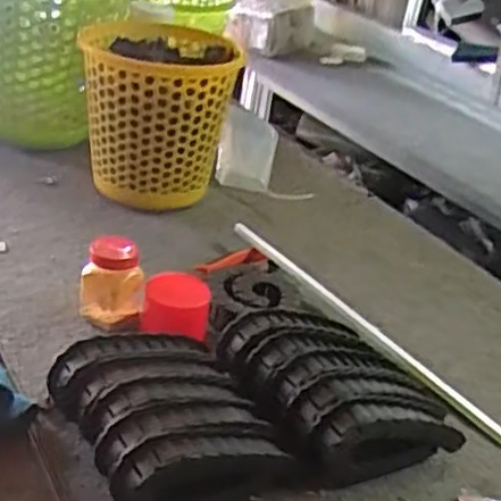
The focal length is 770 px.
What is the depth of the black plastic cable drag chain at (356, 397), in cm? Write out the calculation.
Endpoints: (266, 307), (402, 470)
Real size: about 18.4 cm
Size in pixels = sqrt((402 - 266)^2 + (470 - 307)^2) = 212 px
Distance = focal length * real size / size in pixels = 770 * 18.4 / 212 = 66.8 cm
